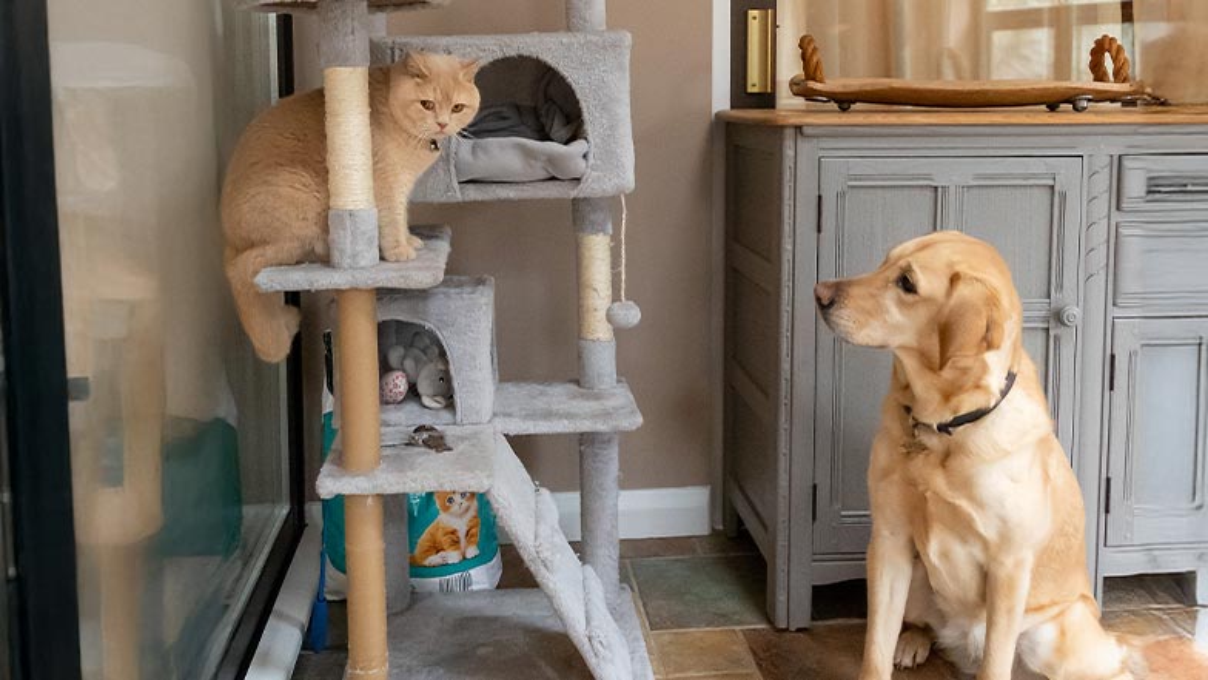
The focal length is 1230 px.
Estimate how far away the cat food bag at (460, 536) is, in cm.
253.9
